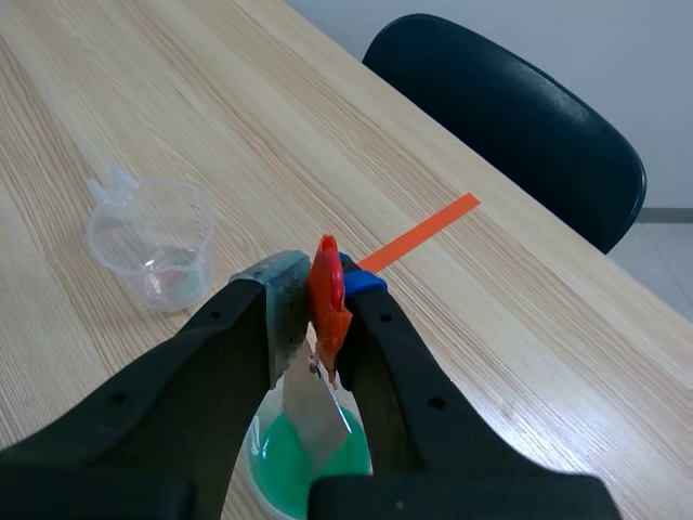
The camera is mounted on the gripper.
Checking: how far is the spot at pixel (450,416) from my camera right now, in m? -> 0.063 m
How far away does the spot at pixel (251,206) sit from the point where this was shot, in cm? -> 45.6 cm
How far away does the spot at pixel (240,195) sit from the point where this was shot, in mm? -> 462 mm
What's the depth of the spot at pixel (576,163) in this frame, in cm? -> 50.1 cm
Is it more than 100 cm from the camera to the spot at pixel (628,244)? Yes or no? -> yes
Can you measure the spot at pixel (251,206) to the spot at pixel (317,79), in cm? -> 24.5 cm
